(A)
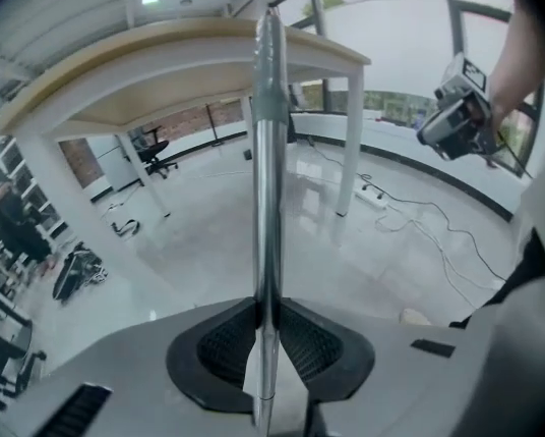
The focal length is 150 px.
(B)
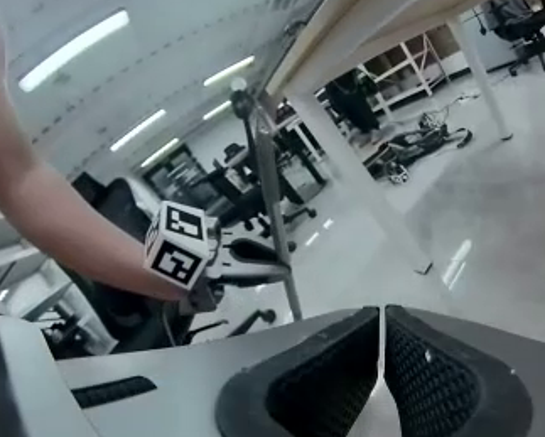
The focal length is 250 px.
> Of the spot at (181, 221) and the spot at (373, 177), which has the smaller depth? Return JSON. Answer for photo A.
{"value": "spot at (181, 221)"}
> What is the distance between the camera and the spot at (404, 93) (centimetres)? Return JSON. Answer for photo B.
{"value_cm": 314.4}
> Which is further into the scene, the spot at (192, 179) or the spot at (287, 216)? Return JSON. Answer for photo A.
{"value": "spot at (192, 179)"}
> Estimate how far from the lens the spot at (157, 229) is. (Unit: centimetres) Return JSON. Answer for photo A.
{"value_cm": 92.6}
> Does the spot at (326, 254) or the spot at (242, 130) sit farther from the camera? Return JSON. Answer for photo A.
{"value": "spot at (242, 130)"}
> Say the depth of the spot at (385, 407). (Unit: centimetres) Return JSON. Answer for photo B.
{"value_cm": 55.9}
